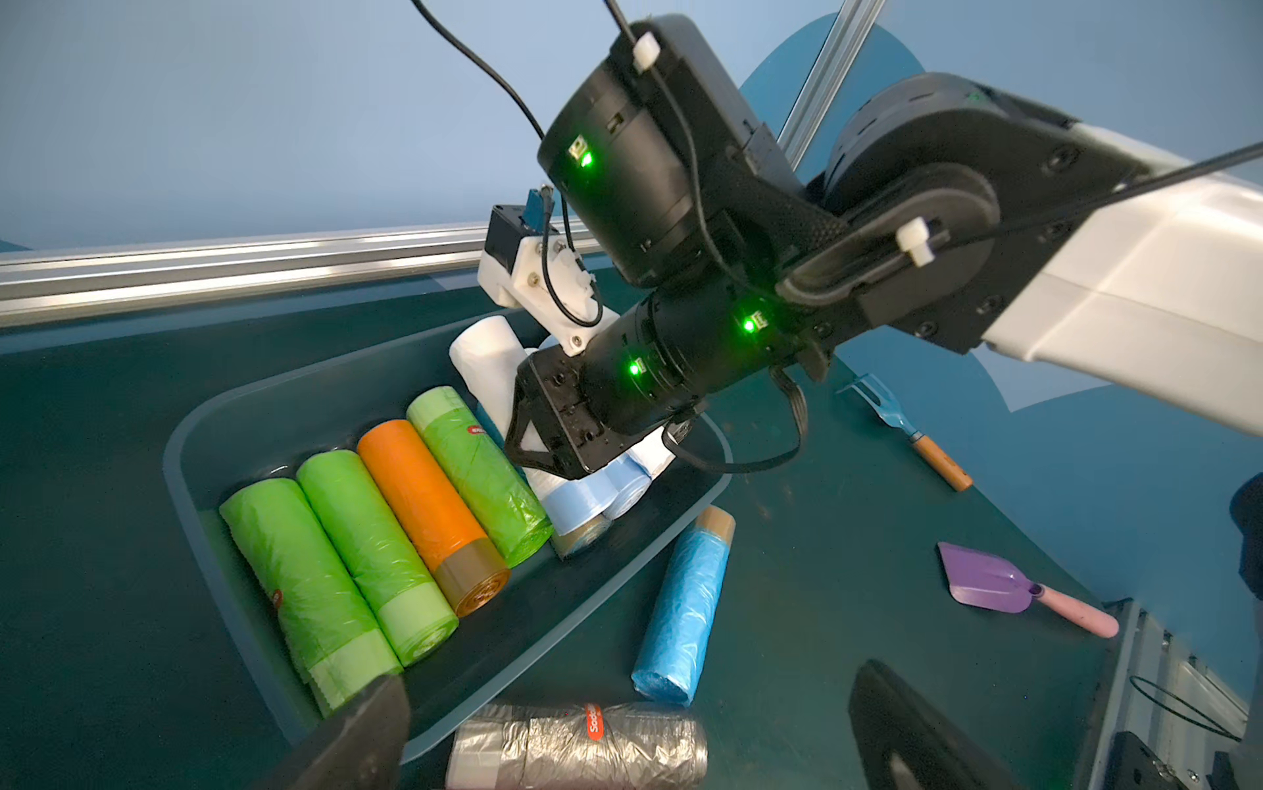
Q: To give the orange roll @ x=449, y=538 more sideways clearance from the blue roll @ x=673, y=651, which way should the orange roll @ x=449, y=538 be slid in the image, right or left?
A: left
Q: If the orange roll @ x=449, y=538 were slid straight toward the blue roll @ x=673, y=651, would it move right or left across the image?
A: right
